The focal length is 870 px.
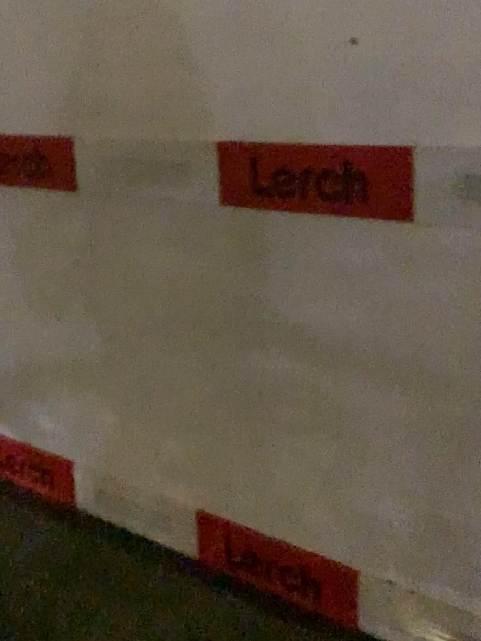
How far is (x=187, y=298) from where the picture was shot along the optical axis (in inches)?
86.6

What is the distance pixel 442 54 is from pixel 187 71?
2.12 ft

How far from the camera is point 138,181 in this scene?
218cm

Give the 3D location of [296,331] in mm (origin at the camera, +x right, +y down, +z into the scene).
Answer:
(128, 24, 1999)

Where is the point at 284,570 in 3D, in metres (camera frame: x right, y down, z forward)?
(0.11, 0.62, 2.20)

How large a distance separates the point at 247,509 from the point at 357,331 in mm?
635

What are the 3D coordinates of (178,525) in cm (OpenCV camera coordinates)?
(-17, 56, 242)

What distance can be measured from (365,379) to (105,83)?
99cm

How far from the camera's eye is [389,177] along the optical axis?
5.61ft

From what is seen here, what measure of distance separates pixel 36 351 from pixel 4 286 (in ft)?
0.74

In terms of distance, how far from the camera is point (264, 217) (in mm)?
1969

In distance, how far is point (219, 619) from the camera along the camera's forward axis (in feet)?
7.09

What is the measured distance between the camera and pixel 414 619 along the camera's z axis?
1.98 metres

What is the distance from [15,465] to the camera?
9.33ft

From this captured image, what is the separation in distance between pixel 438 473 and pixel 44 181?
1.32m

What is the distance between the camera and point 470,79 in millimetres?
1573

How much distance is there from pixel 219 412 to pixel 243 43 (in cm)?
92

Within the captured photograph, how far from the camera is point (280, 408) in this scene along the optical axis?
2099mm
